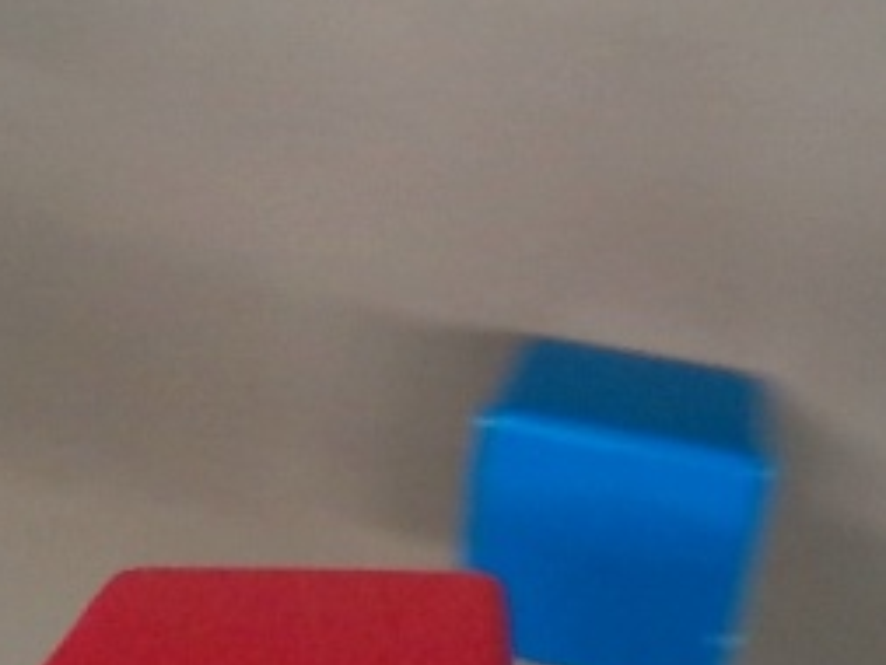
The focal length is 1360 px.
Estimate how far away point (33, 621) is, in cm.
33.4
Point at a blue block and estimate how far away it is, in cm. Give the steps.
Pixel: (625, 467)
Edge pixels: (472, 485), (757, 542)
Size in the image = sqrt((757 - 472)^2 + (542 - 485)^2) = 291 px
Actual size ≈ 5.1 cm
Distance from the camera = focal length * actual size / size in the image = 1360 * 5.1 / 291 = 23.8 cm
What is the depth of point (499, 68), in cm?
26.8
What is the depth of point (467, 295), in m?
0.283
